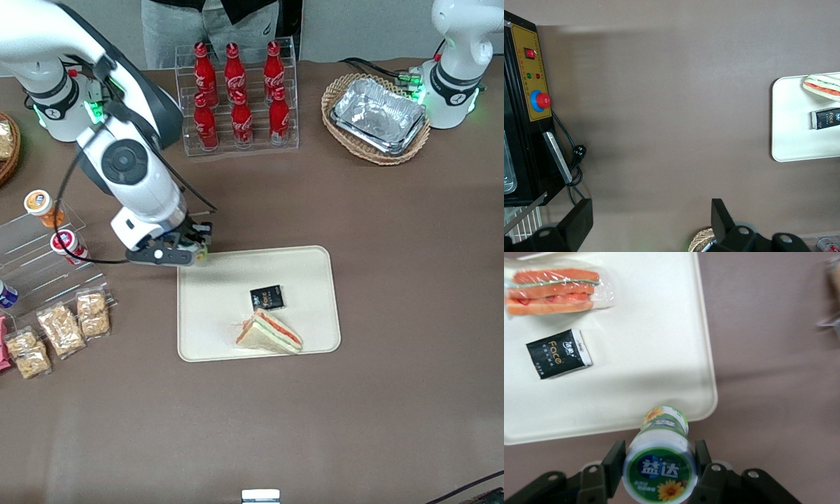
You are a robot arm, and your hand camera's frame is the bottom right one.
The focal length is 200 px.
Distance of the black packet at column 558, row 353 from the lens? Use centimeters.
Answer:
about 27.9 cm
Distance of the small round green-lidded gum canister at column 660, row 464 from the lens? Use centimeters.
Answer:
about 13.6 cm
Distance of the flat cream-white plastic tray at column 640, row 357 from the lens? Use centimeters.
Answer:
about 30.1 cm
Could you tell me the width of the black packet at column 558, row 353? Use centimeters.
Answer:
about 5.3 cm
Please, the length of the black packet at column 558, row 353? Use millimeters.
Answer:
about 75 mm
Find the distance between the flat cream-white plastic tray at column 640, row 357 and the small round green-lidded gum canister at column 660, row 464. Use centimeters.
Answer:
about 19.2 cm
